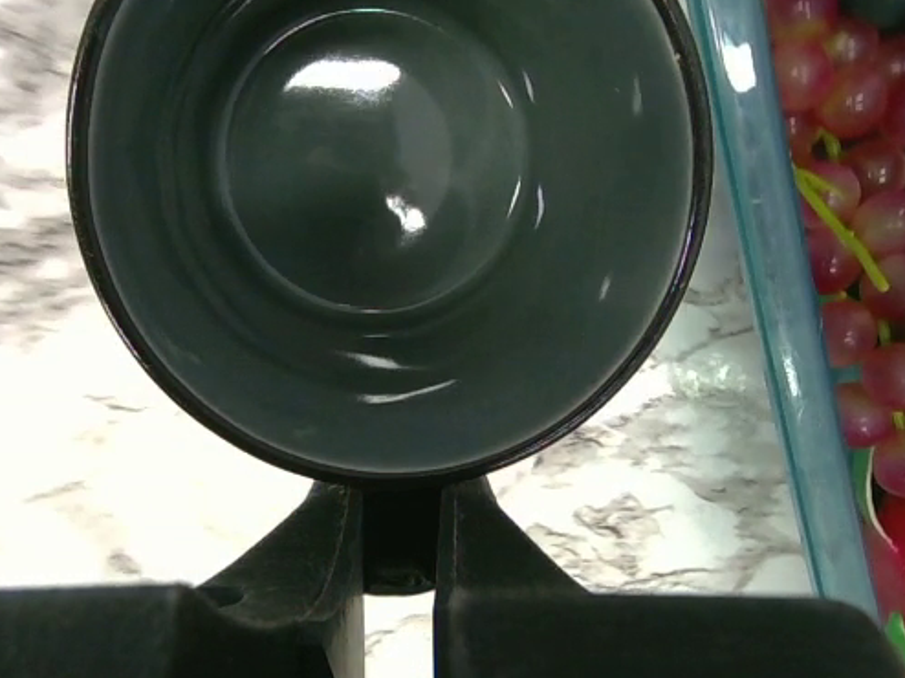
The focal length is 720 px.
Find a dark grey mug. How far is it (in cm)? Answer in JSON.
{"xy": [435, 182], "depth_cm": 15.1}
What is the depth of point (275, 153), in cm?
14.4
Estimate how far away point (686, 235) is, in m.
0.11
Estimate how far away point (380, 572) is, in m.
0.12
